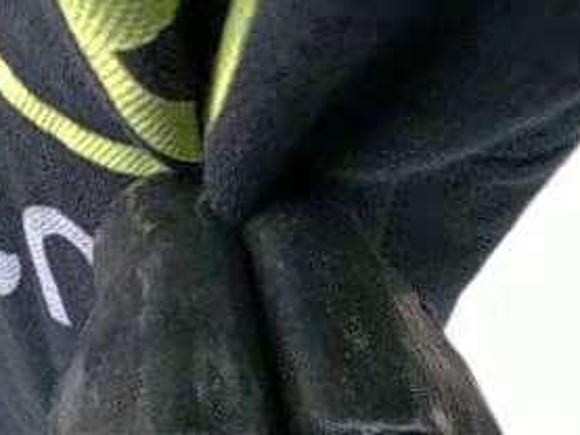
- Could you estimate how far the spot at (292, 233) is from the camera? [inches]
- 2.8 inches.
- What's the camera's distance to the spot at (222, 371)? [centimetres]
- About 6.0 centimetres.
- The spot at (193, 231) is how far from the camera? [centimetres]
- Its depth is about 7.2 centimetres.
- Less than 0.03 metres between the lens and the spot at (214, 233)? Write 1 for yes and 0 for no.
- 0
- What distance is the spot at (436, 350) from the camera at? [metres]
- About 0.067 metres from the camera.
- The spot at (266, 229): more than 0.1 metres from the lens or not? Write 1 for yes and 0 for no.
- 0
